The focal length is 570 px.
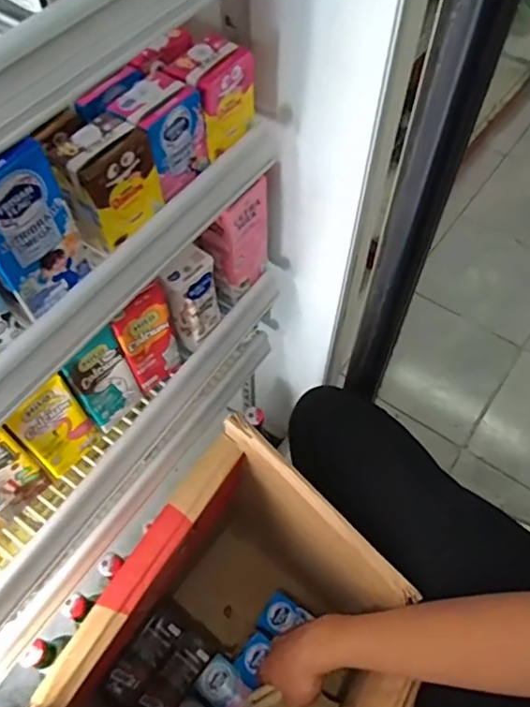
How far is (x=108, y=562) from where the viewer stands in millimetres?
693

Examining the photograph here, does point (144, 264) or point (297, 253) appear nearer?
point (144, 264)

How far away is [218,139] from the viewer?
41.7cm

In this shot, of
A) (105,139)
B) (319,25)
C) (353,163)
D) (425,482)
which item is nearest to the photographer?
(105,139)

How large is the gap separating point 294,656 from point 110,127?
468 mm

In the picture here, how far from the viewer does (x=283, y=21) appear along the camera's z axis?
0.402 m

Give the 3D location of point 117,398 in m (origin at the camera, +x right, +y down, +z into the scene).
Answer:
(-0.129, 0.039, 0.496)

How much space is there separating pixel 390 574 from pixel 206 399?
0.303 meters

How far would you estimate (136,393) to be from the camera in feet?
1.704

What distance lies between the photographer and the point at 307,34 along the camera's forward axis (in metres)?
0.399

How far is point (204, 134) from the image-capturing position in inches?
15.71

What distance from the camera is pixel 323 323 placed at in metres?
0.652

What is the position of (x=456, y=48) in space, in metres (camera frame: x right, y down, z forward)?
(0.110, -0.176, 0.325)

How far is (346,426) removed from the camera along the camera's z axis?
0.614 meters

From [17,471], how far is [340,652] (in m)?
0.313

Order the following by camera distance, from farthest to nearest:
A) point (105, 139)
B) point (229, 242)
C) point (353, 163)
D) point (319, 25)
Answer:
point (229, 242) > point (353, 163) > point (319, 25) > point (105, 139)

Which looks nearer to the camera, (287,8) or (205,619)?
(287,8)

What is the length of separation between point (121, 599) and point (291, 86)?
445 millimetres

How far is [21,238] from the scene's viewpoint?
30.9 cm

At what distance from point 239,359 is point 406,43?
16.27 inches

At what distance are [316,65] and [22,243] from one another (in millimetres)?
249

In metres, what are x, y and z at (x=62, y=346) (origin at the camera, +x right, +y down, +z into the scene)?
(-0.144, -0.005, 0.403)

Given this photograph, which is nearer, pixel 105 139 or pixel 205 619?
pixel 105 139
